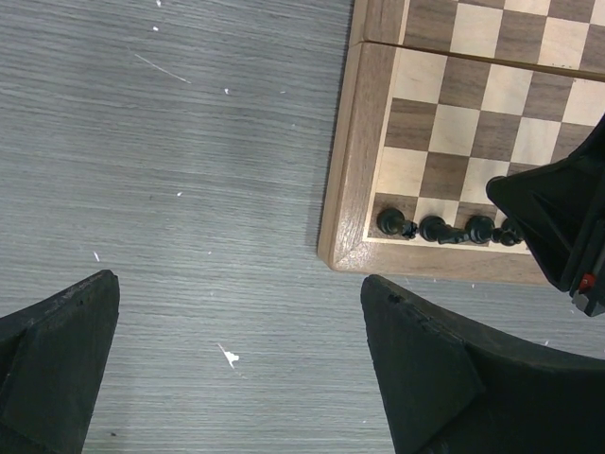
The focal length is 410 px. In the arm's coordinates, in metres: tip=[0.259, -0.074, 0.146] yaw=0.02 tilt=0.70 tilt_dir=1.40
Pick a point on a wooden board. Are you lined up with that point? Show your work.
Wooden board: pixel (453, 122)
Where the gripper would land if lowered vertically: (211, 219)
Offset right in the picture ≈ 0.152 m
Offset up in the picture ≈ 0.064 m
Picture right, in the arm's axes = (cos(yaw), sin(yaw)) = (cos(0.02), sin(0.02)) = (1.000, 0.020)
Picture up, in the arm's axes = (-sin(yaw), cos(yaw)) = (-0.020, 1.000)
Move = offset right × picture right + offset up × picture up = 0.152 × (1.000, 0.020) + 0.064 × (-0.020, 1.000) = (0.151, 0.067) m
New position = tip + move = (0.259, -0.074) + (0.151, 0.067) = (0.410, -0.007) m
Length of the move = √(0.151² + 0.067²) = 0.165 m
Lined up (within 0.02 m)? 0.165 ≥ 0.02, so no
